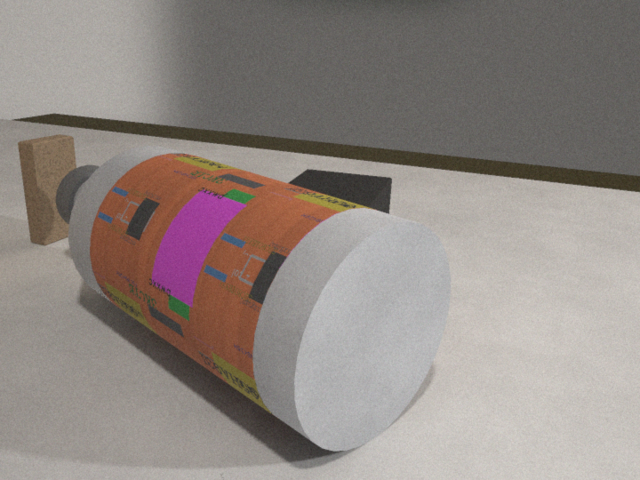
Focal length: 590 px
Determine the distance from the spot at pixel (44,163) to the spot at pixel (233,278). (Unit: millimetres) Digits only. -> 184
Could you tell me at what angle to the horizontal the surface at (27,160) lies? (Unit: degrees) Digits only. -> 90
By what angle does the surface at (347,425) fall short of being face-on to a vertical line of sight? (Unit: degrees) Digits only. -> 90
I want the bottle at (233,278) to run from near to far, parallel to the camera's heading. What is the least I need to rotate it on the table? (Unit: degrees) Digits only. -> 46
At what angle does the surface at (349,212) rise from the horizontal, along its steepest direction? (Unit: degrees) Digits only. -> 2
